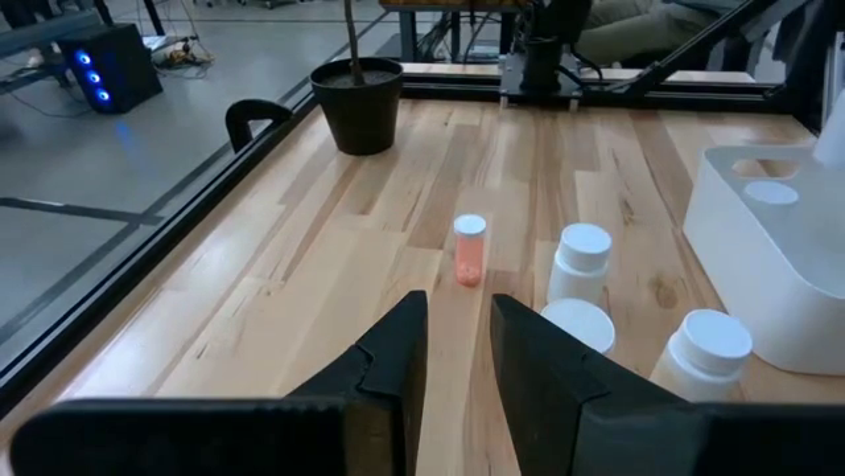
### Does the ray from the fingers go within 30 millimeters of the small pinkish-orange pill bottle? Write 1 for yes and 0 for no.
0

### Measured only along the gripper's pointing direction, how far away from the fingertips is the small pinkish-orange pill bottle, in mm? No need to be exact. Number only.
235

